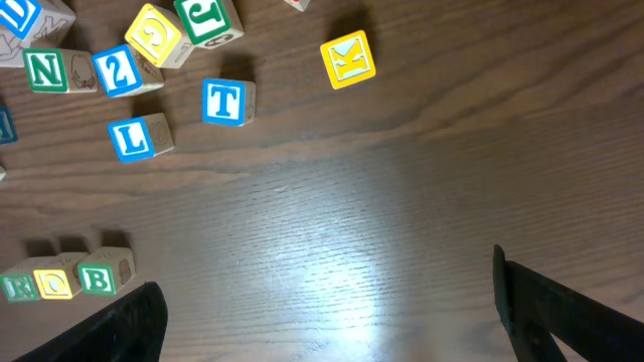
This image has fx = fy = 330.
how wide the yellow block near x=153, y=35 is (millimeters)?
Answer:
about 31 millimeters
